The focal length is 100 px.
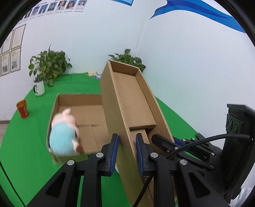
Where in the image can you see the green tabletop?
(24,143)

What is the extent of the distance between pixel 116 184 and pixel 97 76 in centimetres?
101.6

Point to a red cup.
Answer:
[23, 109]

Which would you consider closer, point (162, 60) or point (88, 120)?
point (88, 120)

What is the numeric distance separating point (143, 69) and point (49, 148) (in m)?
1.198

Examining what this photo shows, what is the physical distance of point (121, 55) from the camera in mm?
1107

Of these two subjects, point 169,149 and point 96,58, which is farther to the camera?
point 96,58

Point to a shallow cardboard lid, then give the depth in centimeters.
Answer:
(127, 95), 17.7 centimeters

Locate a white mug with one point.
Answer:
(39, 87)

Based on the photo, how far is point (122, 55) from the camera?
110.0cm

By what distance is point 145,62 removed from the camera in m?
1.094

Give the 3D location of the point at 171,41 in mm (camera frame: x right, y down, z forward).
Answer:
(428, -677, 715)

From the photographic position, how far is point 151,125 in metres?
0.164

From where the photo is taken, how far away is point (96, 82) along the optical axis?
2.988ft

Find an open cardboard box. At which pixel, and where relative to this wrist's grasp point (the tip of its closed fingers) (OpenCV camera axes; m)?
(63, 99), offset (-0.354, -0.099, 0.328)

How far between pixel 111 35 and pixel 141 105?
125.2 centimetres

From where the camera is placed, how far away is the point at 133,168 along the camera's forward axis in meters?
0.101

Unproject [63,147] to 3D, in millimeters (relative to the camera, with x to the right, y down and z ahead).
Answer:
(-177, 101, 213)

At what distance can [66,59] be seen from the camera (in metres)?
0.907

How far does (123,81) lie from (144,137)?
118 millimetres

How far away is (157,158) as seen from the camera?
0.073m
